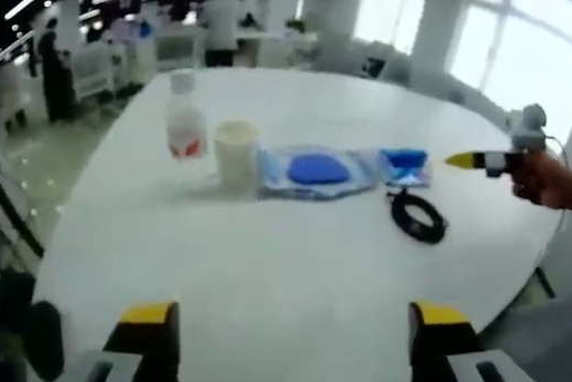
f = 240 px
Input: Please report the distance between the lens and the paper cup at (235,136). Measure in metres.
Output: 0.319 metres
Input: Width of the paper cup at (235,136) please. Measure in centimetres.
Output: 5.9 centimetres
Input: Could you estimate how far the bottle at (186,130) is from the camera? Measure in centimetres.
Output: 26.8 centimetres
